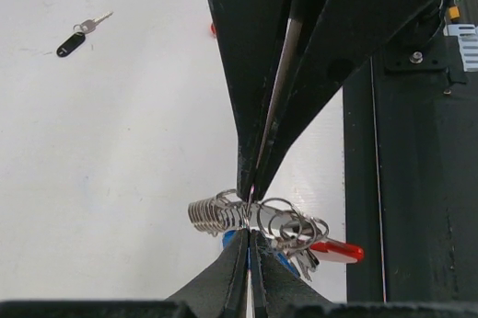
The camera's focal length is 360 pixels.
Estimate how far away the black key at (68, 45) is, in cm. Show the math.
Actual span ≈ 4.9 cm
Opposite edges: (58, 55), (84, 33)
Span in the image = √((84 - 58)² + (55 - 33)²) = 34 px
Depth = focal length · actual span / span in the image = 360 · 4.9 / 34 = 51.9 cm
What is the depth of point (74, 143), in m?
0.449
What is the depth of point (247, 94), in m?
0.115
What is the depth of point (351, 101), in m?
0.423
